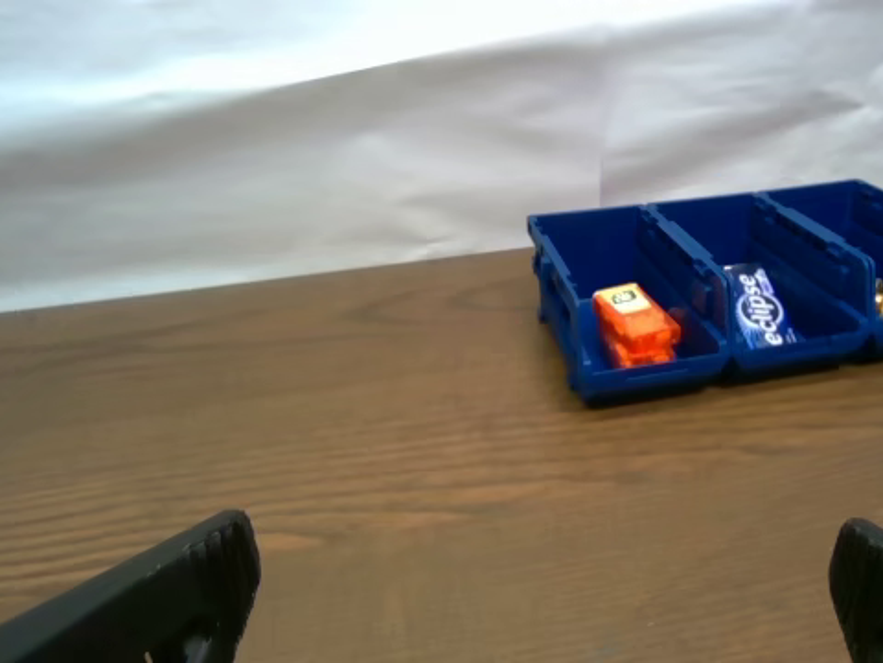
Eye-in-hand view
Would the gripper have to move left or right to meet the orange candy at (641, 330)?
right
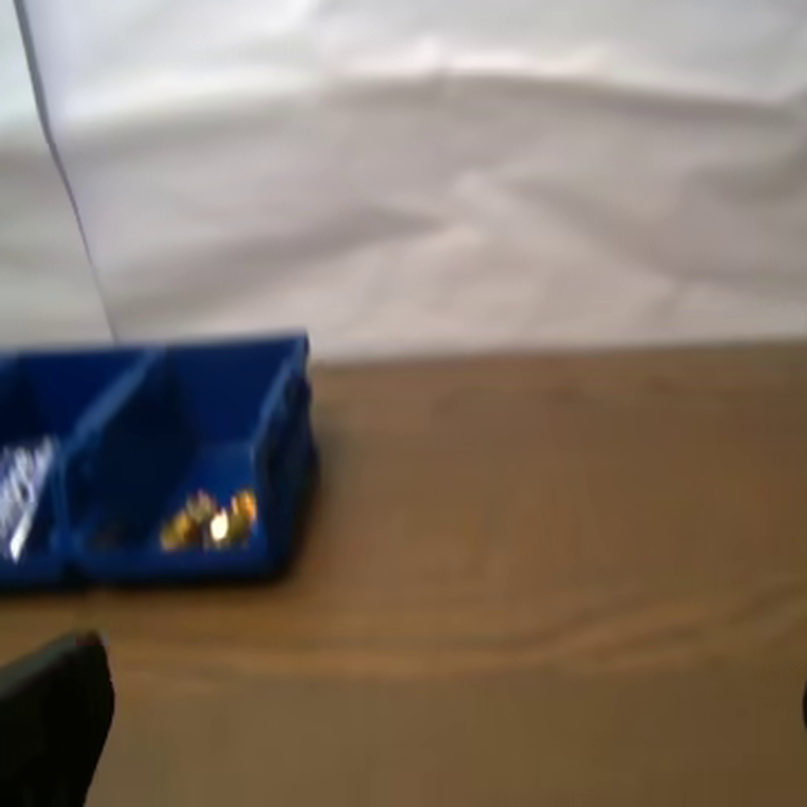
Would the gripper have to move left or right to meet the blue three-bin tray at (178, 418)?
left
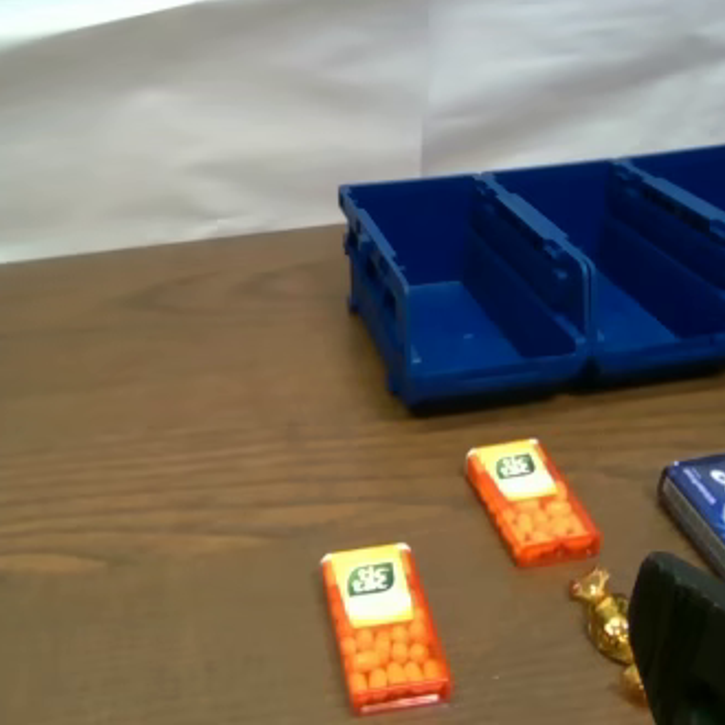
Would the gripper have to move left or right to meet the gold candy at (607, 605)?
right
